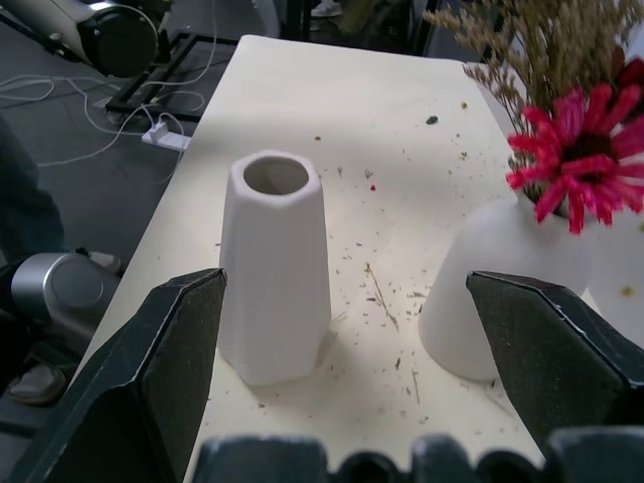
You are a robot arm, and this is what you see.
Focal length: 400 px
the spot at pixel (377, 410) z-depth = 25 cm
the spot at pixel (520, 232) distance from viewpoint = 20 cm
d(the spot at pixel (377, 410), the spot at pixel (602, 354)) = 21 cm
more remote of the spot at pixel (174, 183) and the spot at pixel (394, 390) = the spot at pixel (174, 183)
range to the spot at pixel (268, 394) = 25 cm
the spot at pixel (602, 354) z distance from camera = 6 cm
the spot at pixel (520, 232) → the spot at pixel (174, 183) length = 31 cm
